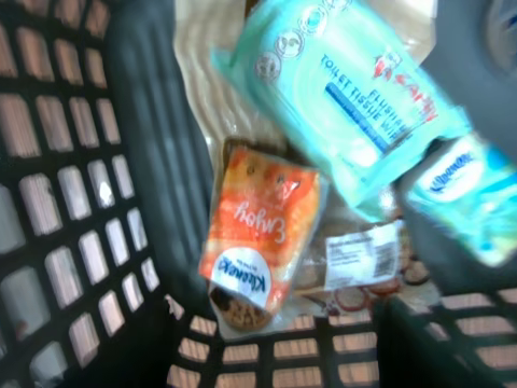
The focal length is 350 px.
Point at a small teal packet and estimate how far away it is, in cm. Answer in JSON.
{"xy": [320, 66], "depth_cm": 16.6}
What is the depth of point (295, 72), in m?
0.168
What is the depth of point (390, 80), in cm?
16.7
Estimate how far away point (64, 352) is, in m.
0.155
